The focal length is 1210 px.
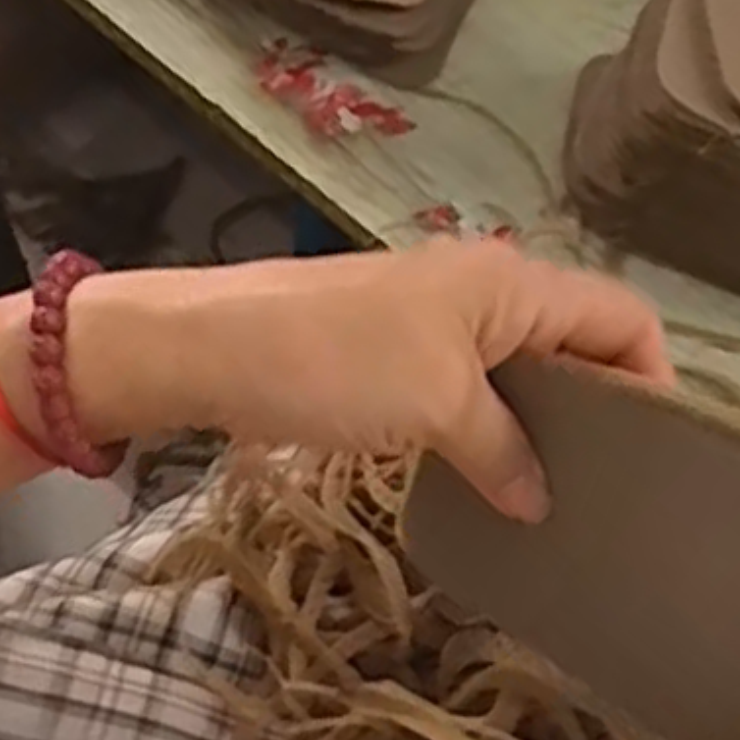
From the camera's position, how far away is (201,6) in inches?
21.49

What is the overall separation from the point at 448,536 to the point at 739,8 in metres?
0.24

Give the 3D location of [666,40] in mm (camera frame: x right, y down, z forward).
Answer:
(107, -120, 458)

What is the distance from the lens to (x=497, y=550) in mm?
344

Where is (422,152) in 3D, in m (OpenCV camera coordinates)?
(0.022, -0.093, 0.530)

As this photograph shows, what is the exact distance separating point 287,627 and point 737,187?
23.4 cm

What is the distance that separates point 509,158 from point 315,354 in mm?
270

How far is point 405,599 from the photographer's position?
1.432 ft

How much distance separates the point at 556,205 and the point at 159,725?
26.9 centimetres

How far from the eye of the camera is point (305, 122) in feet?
1.73

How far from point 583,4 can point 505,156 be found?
8.7 centimetres

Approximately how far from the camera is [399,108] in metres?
0.54

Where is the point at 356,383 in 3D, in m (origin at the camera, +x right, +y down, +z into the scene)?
(-0.004, 0.003, 0.292)

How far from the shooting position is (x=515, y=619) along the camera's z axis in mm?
348

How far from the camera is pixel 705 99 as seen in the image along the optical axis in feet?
1.47

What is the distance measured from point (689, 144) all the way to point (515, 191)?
0.09 metres

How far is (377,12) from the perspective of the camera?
0.52 metres

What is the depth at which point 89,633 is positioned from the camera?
0.44m
